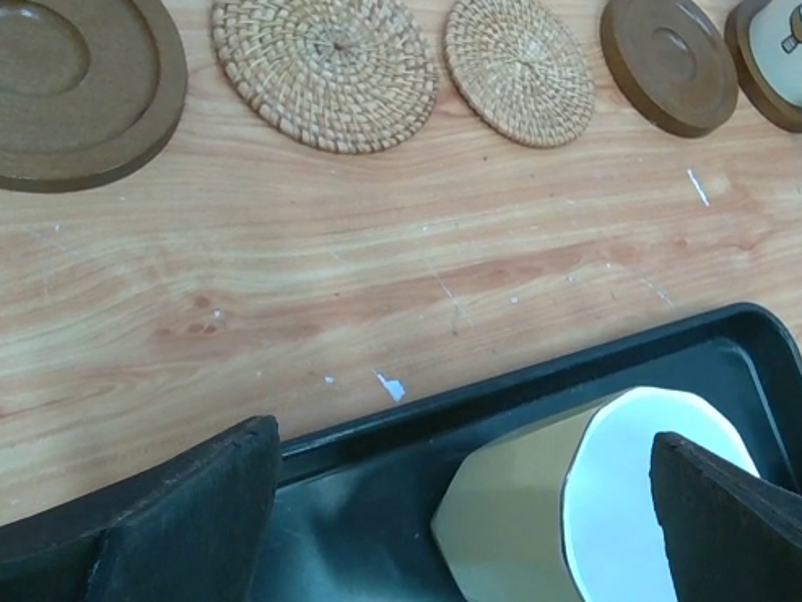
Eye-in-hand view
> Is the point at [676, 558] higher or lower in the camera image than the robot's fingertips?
The point at [676, 558] is lower in the camera image.
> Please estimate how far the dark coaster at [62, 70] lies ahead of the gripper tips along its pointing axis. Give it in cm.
15.2 cm in the pointing direction.
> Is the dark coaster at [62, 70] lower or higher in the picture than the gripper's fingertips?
In the picture, the dark coaster at [62, 70] appears higher than the gripper's fingertips.
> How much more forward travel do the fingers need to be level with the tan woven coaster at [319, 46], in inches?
It's 8.6 in.
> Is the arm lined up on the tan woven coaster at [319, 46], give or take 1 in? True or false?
False.
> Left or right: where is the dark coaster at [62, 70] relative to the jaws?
Looks like left.
